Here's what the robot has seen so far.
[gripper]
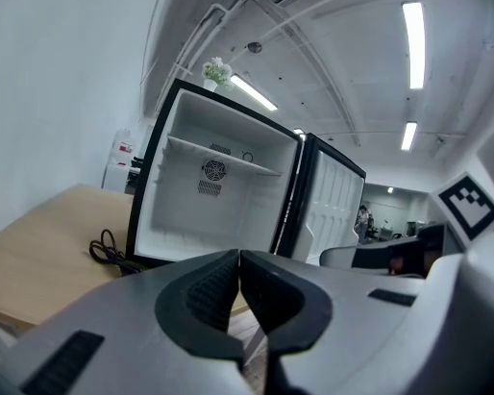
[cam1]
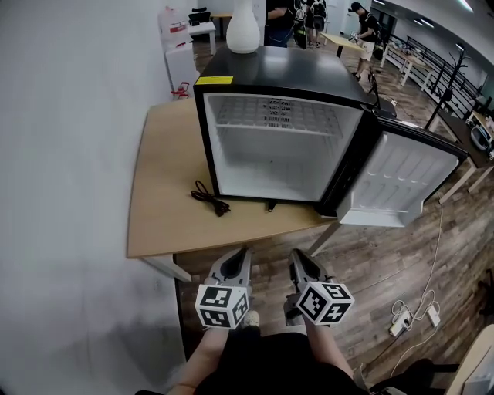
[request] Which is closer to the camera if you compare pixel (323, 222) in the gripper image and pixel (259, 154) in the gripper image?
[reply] Pixel (323, 222) in the gripper image.
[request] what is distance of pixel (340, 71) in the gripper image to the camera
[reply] The depth is 1955 millimetres.
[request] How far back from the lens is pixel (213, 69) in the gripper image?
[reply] It's 497 millimetres away.
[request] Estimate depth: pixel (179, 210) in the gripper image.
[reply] That's 512 millimetres.
